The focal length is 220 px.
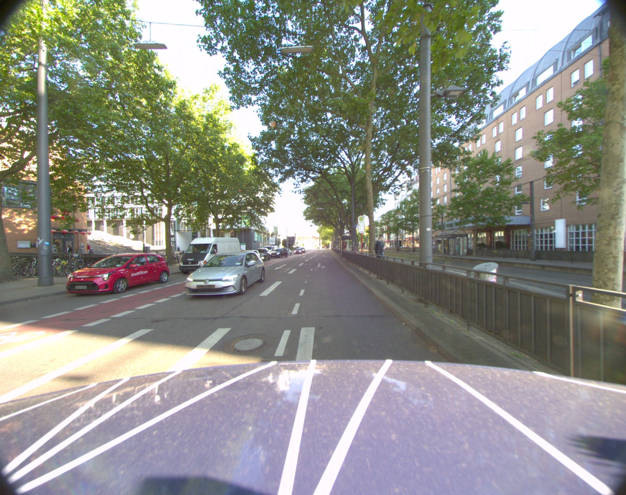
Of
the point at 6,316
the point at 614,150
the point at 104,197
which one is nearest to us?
the point at 614,150

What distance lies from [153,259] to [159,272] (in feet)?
2.32

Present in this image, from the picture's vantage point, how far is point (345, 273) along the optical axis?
43.5ft

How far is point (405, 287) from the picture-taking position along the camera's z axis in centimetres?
599

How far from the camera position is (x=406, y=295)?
233 inches

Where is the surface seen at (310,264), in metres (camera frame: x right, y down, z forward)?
(-0.22, 1.60, 21.12)

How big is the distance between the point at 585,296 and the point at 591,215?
91.5ft

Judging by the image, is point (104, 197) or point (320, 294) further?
point (104, 197)

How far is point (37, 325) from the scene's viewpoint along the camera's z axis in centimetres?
536

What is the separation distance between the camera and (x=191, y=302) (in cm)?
723

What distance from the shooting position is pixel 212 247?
49.9 feet

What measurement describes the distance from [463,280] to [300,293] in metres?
5.53

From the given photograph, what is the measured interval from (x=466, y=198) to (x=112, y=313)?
31.0 m

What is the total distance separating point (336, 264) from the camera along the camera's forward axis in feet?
66.4

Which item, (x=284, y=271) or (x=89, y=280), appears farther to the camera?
(x=284, y=271)

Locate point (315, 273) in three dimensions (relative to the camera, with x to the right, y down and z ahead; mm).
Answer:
(161, 1646, 13873)

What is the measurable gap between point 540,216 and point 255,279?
129 feet

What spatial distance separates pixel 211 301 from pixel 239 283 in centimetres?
110

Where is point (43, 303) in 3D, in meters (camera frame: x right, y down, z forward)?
(-9.22, 1.91, 7.64)

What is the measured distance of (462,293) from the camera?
3582 mm

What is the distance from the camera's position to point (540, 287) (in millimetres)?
8658

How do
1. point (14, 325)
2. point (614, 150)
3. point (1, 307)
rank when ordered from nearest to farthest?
point (614, 150) < point (14, 325) < point (1, 307)

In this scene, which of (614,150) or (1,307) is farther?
(1,307)
